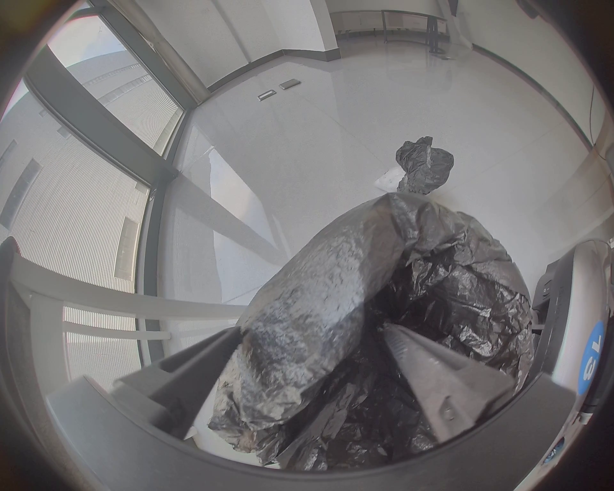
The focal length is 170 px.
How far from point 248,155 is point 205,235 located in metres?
0.361

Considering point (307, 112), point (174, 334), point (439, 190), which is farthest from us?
point (307, 112)

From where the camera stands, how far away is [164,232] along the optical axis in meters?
0.602

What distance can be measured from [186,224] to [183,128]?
1273 mm

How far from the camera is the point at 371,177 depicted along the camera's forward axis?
1.340 feet

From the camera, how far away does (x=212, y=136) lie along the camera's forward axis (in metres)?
0.804

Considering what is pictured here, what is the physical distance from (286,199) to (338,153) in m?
0.221

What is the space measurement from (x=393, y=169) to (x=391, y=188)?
4.6cm

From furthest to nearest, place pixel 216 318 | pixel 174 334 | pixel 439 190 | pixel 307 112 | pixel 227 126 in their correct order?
pixel 227 126 → pixel 307 112 → pixel 174 334 → pixel 439 190 → pixel 216 318

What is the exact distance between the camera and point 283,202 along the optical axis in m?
0.460

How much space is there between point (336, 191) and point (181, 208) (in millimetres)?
663

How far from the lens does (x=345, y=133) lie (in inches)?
19.36

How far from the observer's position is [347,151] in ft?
1.518

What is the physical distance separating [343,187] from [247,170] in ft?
1.212

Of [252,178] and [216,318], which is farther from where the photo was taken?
[252,178]

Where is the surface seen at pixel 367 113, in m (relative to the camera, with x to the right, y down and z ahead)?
(0.232, -0.503, 0.503)

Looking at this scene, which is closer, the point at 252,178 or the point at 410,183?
the point at 410,183

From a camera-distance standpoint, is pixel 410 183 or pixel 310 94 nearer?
pixel 410 183

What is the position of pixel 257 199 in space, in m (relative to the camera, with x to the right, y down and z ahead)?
(-0.152, -0.143, 0.492)

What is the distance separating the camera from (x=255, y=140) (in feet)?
2.053

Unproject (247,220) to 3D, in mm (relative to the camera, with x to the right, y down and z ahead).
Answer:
(-177, -77, 476)

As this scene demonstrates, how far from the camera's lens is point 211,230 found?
0.508 meters

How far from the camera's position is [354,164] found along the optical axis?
438 millimetres
